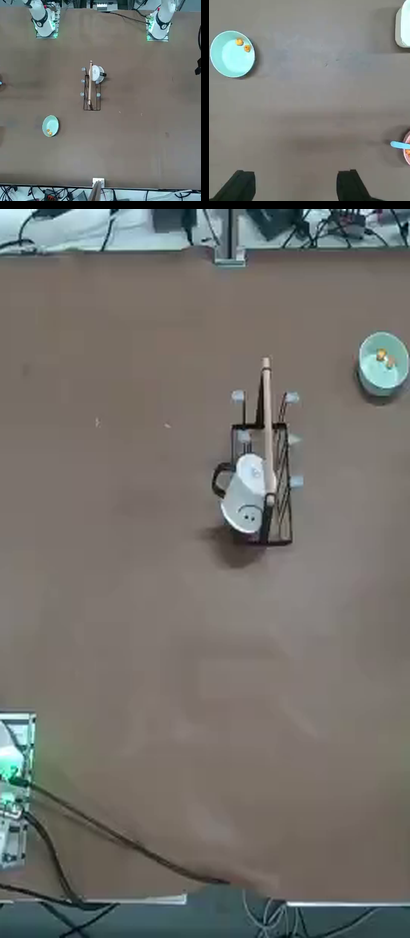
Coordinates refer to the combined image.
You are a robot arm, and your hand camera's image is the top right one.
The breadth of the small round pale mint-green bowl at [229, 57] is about 11.8 centimeters.
